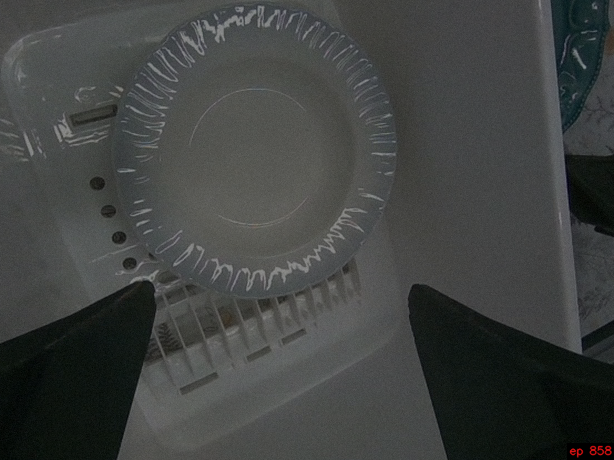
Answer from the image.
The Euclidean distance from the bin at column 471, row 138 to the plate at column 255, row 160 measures 14.0 centimetres.
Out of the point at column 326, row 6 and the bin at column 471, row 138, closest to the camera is the bin at column 471, row 138.
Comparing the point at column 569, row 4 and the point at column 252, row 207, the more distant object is the point at column 569, row 4.
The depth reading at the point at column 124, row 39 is 26.0 centimetres.
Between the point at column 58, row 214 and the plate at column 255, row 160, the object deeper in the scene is the plate at column 255, row 160.
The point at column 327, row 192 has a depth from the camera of 31.2 centimetres.
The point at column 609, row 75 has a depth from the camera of 52.4 centimetres.
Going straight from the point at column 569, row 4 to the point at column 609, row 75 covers 19.1 centimetres.
